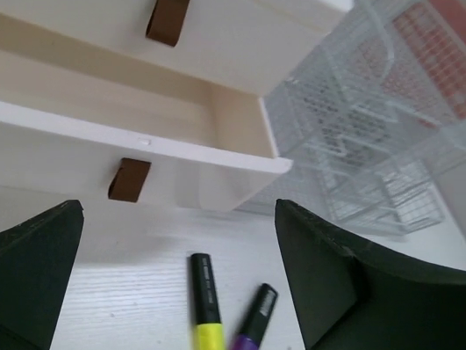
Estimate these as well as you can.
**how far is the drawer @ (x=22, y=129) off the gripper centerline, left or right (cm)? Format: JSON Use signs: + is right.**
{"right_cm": -8.7}

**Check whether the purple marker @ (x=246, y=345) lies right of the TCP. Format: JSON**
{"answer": true}

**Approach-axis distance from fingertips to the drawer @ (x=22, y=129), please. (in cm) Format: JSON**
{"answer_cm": 5.5}

